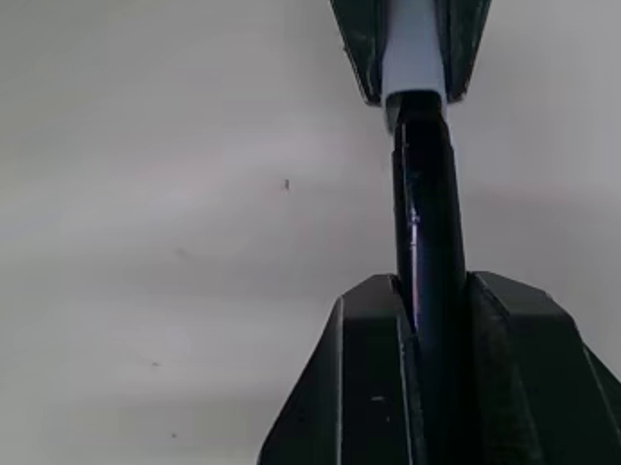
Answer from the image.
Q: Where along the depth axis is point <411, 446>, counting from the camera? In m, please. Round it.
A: 0.06m.
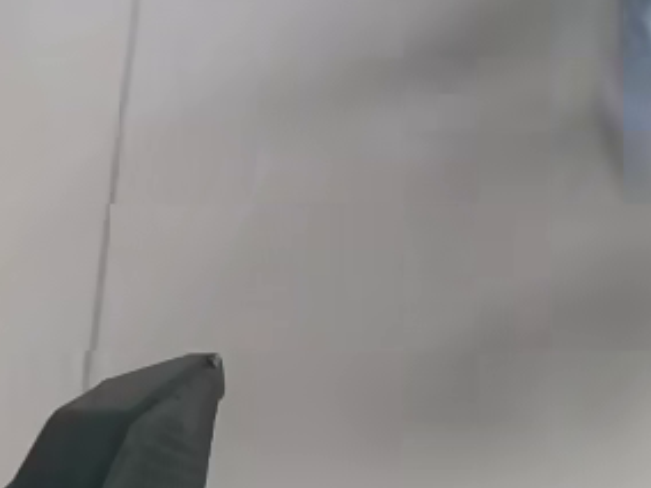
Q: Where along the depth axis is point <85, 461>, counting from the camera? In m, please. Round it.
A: 0.07m.
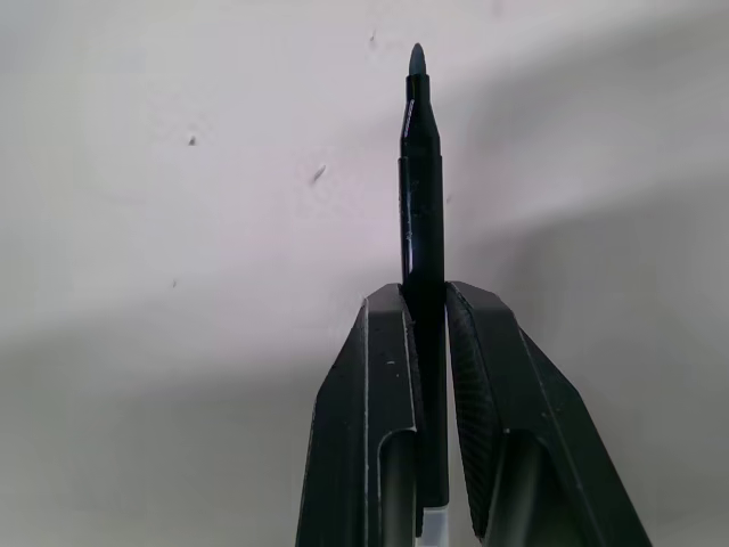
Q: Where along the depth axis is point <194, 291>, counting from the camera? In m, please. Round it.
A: 0.15m.
